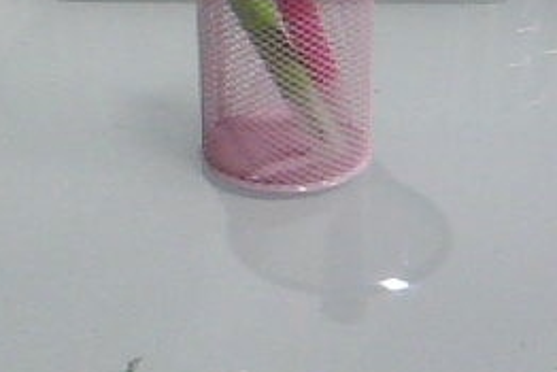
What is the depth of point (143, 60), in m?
0.614
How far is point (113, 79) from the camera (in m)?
0.590
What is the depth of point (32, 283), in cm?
40.8
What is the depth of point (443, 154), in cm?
50.3
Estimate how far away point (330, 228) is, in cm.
44.7
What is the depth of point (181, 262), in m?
0.423
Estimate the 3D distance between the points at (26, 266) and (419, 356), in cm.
16.1
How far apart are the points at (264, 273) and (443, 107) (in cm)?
17.7
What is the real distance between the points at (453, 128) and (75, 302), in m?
0.219
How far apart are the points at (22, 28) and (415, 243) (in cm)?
33.5
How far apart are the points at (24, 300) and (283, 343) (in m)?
0.102
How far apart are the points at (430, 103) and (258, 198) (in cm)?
13.9
